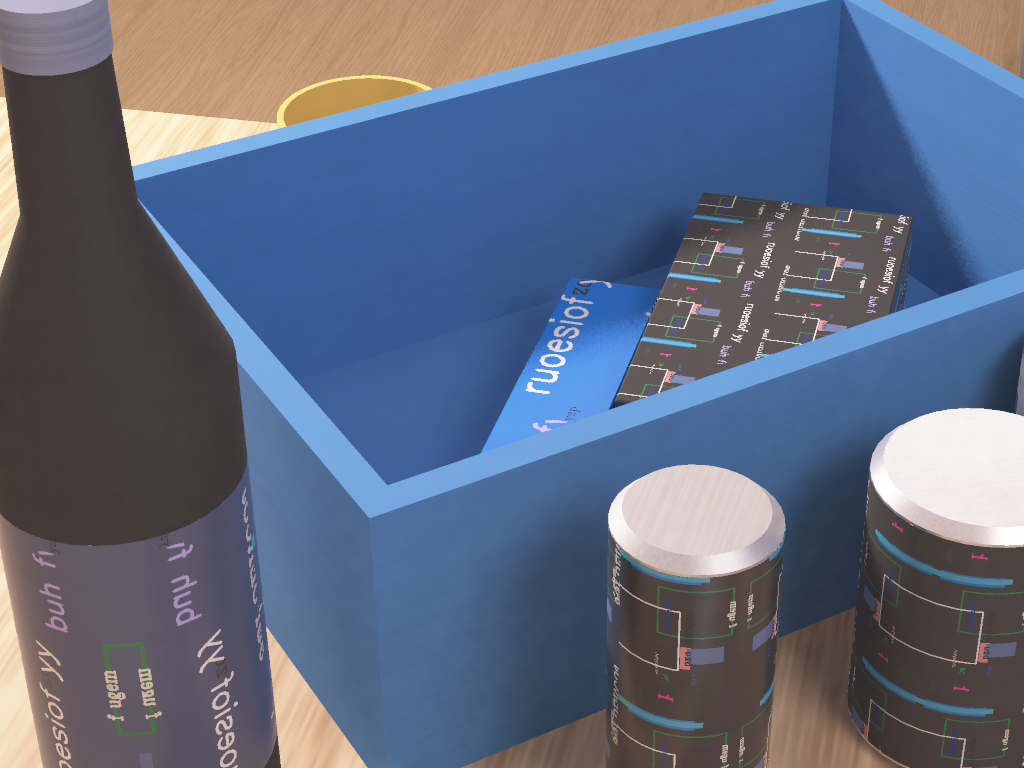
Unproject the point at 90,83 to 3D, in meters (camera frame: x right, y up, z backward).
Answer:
(-0.109, 0.078, -0.533)

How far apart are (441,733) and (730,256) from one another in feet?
0.92

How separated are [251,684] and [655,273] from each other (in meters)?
0.41

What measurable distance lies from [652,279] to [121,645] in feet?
1.44

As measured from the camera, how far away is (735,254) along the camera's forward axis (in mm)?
891

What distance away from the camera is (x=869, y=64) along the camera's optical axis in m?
0.96

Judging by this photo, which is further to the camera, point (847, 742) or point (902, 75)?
point (902, 75)

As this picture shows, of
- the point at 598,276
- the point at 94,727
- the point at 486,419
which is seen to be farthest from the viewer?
the point at 598,276

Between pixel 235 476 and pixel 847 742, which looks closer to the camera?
pixel 235 476

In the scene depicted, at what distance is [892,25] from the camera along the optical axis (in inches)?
36.97

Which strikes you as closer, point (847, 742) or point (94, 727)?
point (94, 727)

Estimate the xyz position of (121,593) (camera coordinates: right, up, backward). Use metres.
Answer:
(-0.112, -0.060, -0.591)

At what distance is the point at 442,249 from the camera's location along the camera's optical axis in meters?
0.92

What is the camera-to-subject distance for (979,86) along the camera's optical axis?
2.944 ft

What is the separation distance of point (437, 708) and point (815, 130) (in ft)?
1.38

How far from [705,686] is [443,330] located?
35.4 cm

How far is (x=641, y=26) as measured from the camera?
10.452 feet

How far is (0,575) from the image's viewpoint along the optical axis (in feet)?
2.66

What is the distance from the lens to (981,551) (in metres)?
0.65

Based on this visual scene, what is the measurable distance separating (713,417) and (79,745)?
232 millimetres

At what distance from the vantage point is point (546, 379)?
844 millimetres

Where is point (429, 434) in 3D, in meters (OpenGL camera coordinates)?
(-0.035, -0.022, -0.879)

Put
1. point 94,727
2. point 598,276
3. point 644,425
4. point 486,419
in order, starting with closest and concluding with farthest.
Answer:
point 94,727 < point 644,425 < point 486,419 < point 598,276
